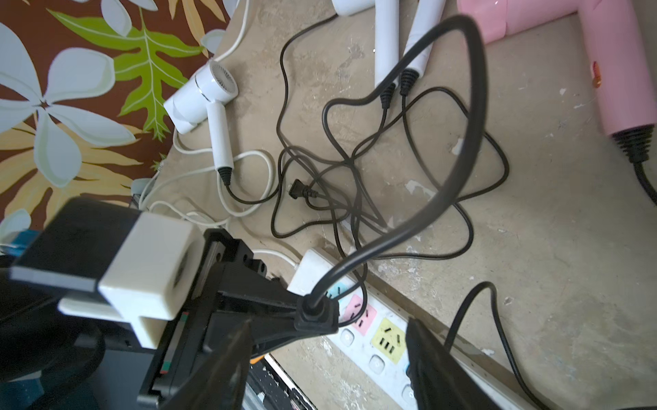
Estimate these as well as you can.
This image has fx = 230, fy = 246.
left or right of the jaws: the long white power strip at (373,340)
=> right
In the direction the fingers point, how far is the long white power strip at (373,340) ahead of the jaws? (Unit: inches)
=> 4 in
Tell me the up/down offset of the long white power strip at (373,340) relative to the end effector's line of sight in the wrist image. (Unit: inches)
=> 7 in down
